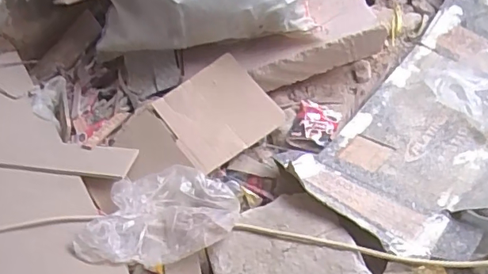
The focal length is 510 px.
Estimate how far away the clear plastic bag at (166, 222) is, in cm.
80.3
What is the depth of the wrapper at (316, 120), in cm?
99.1
